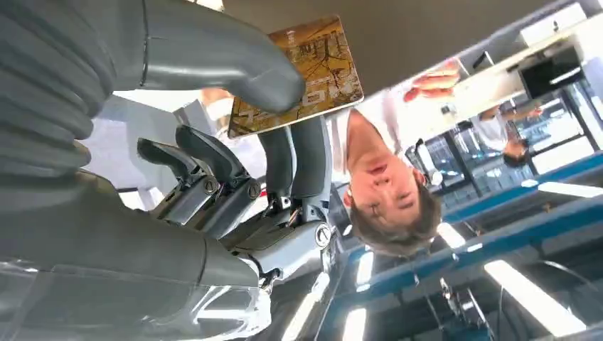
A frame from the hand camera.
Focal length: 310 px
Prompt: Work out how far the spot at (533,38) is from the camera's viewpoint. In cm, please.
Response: approx. 215.2 centimeters

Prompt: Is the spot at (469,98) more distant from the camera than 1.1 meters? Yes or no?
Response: yes

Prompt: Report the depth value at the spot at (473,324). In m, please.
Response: approx. 1.999 meters

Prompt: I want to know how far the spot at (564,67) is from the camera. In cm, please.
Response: approx. 241.1 centimeters

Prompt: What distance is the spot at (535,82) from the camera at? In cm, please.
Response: approx. 250.7 centimeters

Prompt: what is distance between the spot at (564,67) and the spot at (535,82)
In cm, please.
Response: approx. 20.6 centimeters

